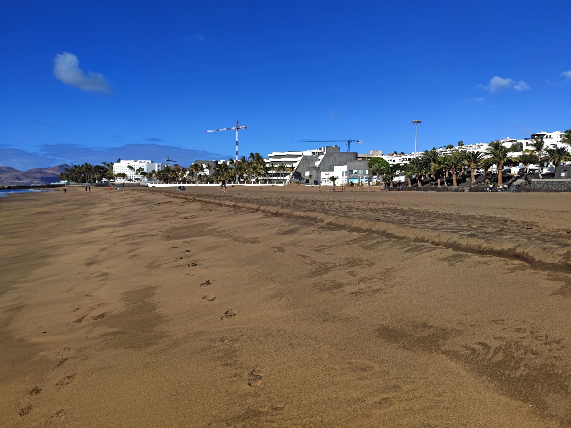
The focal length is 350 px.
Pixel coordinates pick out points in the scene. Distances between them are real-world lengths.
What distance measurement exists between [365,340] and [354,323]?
35 cm

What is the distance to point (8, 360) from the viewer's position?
3.39 metres

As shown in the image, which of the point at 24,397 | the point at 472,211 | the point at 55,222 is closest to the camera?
the point at 24,397

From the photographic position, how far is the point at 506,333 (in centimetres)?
300

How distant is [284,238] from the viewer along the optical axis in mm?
7949

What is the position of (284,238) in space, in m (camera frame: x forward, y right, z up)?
(7.93, -0.03, -0.56)

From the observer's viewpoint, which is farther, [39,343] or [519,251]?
[519,251]

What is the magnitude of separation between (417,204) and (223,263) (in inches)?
520

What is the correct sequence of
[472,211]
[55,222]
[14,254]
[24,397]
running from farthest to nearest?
[55,222]
[472,211]
[14,254]
[24,397]

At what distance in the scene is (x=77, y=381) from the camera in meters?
2.89

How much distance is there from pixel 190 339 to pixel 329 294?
5.77ft

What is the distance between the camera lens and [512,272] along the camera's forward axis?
4.32 metres

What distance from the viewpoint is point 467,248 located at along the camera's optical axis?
5473mm

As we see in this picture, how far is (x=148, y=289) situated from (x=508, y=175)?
62.6m

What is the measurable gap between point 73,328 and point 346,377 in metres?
3.28

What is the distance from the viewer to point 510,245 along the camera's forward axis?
203 inches

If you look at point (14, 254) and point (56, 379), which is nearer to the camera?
point (56, 379)

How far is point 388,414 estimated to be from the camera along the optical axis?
88.3 inches

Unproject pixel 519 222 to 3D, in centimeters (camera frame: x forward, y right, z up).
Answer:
(888, 601, -22)

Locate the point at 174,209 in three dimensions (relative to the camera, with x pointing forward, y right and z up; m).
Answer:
(17.66, -5.68, 0.24)

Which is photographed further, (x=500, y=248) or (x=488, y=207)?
(x=488, y=207)

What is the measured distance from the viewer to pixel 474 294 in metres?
3.83

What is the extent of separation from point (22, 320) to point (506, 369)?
533cm
